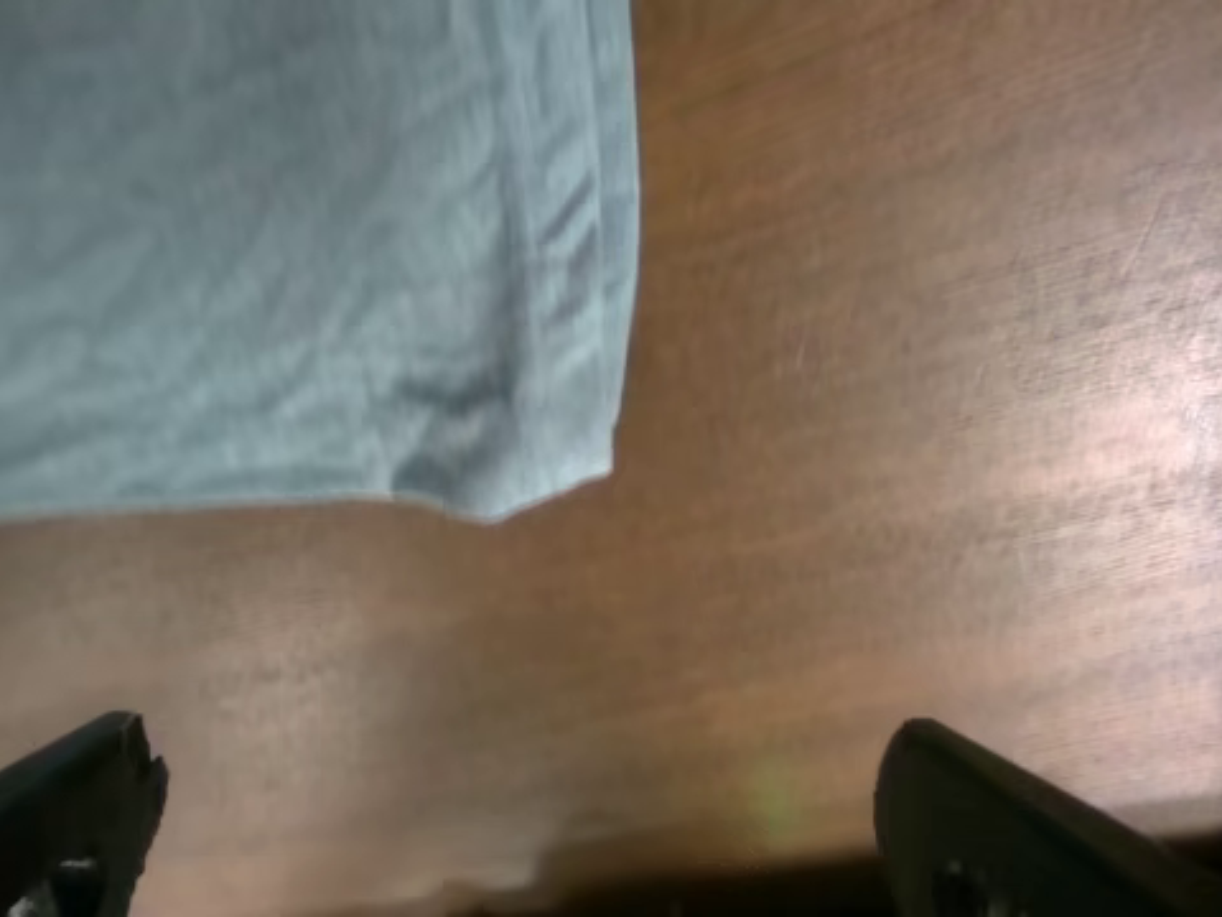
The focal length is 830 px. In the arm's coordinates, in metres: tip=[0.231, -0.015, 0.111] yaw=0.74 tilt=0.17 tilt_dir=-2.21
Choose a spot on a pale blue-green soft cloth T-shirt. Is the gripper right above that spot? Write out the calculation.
Pale blue-green soft cloth T-shirt: at (187, 253)
Where the gripper would land: (604, 382)
Offset right in the image ≈ -0.104 m
Offset up in the image ≈ 0.027 m
Image right, in the arm's axes = (cos(yaw), sin(yaw)) = (cos(0.74), sin(0.74)) = (0.738, 0.674)
Image up, in the arm's axes = (-sin(yaw), cos(yaw)) = (-0.674, 0.738)
Move = offset right × image right + offset up × image up = -0.104 × (0.738, 0.674) + 0.027 × (-0.674, 0.738) = (-0.095, -0.050) m
Target = tip + move = (0.231, -0.015) + (-0.095, -0.050) = (0.136, -0.065) m
Distance to move = √((-0.095)² + (-0.050)²) = 0.107 m
Lined up (within 0.02 m)? 0.107 ≥ 0.02, so no
